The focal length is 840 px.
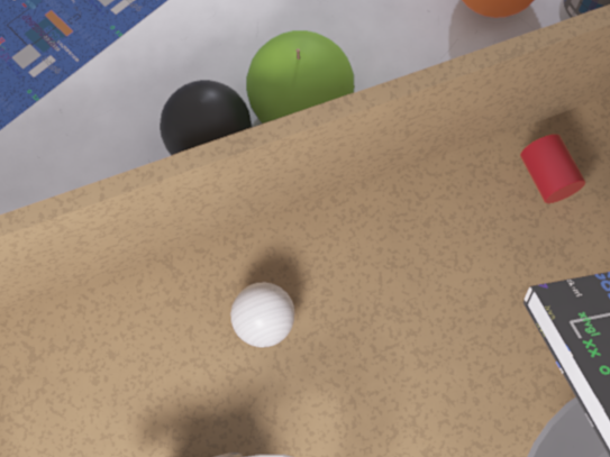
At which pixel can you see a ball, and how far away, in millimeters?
[263,314], 550 millimeters

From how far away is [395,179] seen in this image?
626 millimetres

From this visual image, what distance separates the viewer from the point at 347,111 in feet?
1.692

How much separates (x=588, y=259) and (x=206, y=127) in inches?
11.28

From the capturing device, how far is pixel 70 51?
142.7cm

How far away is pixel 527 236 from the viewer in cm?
60.7

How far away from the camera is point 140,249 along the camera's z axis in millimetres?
585

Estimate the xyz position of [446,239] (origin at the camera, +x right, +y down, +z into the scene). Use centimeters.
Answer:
(10.2, 0.8, 60.8)

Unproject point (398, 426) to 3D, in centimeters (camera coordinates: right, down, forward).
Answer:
(6.2, 13.1, 56.3)

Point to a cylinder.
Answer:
(552, 168)

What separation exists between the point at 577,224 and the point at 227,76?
0.954 feet

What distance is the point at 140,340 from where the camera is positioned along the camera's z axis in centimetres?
58.9

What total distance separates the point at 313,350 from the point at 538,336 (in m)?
0.155

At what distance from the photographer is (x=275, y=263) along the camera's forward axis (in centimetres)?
60.6

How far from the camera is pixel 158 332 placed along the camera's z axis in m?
0.591

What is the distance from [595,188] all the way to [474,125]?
0.345 feet
